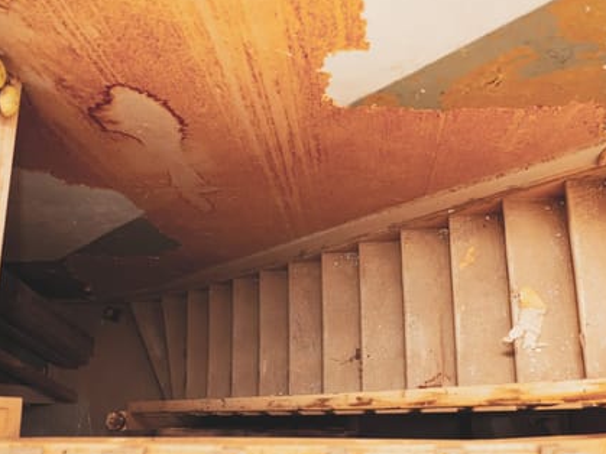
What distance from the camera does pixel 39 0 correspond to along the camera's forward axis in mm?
1618

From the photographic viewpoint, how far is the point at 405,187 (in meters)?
2.60

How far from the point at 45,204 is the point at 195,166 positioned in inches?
33.8

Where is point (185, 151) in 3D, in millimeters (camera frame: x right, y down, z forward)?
(-440, -287, 2368)

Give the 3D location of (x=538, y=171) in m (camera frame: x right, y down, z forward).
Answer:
(0.92, -0.22, 2.37)

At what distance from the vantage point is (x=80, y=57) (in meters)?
1.83

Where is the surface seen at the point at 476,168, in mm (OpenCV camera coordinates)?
(677, -228, 2384)

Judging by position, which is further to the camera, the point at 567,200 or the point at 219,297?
the point at 219,297

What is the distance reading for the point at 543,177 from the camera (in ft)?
7.89

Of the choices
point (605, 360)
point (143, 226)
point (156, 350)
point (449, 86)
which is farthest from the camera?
point (156, 350)

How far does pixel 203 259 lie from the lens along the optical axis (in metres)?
3.67

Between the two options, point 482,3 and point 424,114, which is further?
point 424,114

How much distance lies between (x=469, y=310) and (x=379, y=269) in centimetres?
59

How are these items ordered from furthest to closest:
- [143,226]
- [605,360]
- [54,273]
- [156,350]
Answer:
[156,350] → [54,273] → [143,226] → [605,360]

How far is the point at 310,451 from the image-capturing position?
138 centimetres

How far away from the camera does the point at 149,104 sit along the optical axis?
2.06 metres

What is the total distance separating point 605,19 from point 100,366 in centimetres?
449

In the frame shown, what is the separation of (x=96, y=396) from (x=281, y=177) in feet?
10.6

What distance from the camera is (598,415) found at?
2.51 m

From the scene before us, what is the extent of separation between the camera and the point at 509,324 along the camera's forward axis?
2571mm

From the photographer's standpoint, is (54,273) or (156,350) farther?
(156,350)

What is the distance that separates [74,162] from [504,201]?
1.76m

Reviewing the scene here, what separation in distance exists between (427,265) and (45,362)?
3.31 meters
